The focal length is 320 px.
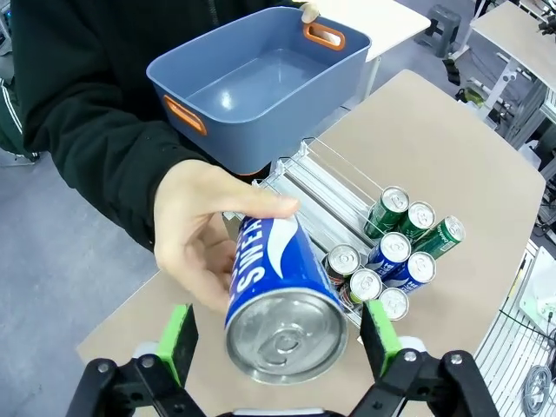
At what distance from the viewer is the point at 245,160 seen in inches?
14.55

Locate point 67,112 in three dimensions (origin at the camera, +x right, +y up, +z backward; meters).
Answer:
(-0.258, 0.119, -0.305)

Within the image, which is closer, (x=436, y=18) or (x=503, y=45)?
(x=503, y=45)

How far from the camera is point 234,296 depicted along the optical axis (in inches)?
5.90

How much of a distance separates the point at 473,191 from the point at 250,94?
23.67 inches

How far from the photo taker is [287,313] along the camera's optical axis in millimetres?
139

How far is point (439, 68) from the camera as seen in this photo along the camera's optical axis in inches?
92.71

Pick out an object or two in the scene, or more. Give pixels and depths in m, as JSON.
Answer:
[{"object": "smooth blue plastic bin", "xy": [261, 82], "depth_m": 0.466}]

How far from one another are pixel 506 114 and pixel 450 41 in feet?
2.839

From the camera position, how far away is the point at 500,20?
1.246 meters

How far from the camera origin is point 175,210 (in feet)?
0.704

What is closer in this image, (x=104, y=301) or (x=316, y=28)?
(x=316, y=28)

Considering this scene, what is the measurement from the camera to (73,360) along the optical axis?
121.1 cm

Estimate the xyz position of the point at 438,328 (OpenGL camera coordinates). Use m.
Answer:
(0.321, -0.238, -0.543)

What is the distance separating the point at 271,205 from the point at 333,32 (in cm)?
37.6

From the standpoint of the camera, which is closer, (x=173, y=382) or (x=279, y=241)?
(x=173, y=382)

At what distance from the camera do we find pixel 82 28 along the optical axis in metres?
0.313

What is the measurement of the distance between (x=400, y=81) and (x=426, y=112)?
0.139 metres
